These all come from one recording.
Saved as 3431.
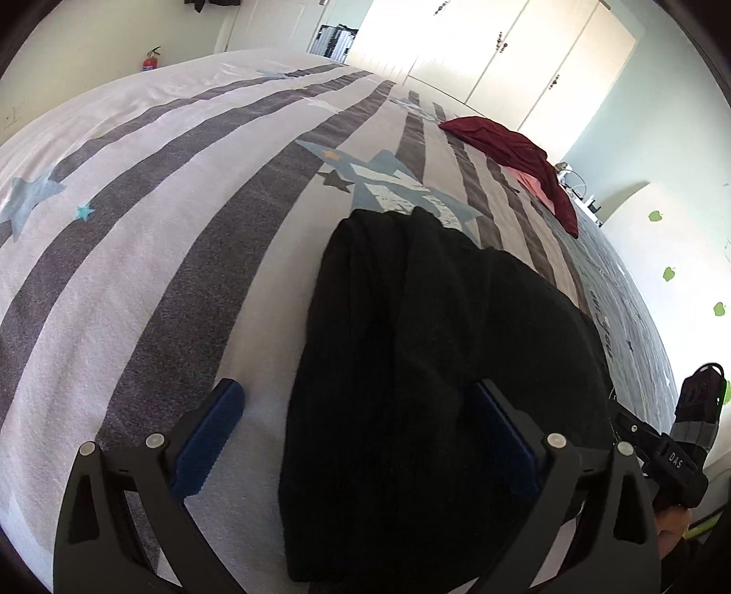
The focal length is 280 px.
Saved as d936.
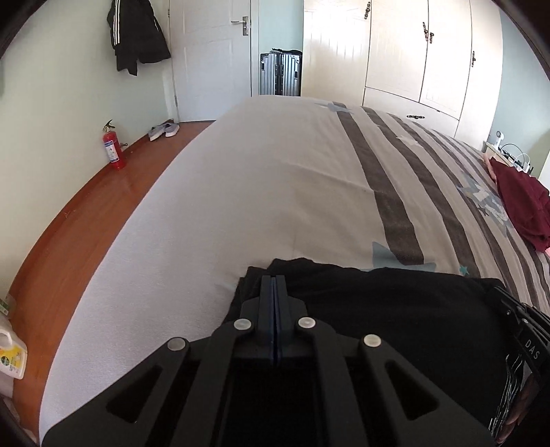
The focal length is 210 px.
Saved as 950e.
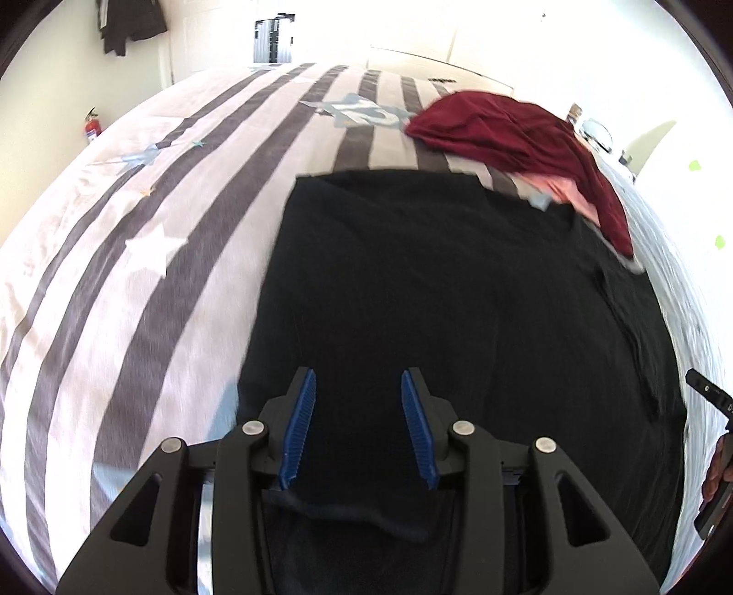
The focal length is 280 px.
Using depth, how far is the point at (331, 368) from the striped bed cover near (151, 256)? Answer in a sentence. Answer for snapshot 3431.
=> They're about 11.1 cm apart.
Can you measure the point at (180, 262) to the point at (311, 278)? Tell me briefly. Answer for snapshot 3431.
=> 7.2 cm or so.
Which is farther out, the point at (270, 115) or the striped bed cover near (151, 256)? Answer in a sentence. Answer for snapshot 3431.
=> The point at (270, 115) lies farther out.
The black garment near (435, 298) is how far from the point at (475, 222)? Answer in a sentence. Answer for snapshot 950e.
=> I get 11.1 cm.
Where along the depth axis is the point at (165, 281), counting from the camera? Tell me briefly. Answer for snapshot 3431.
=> Around 11.4 cm.
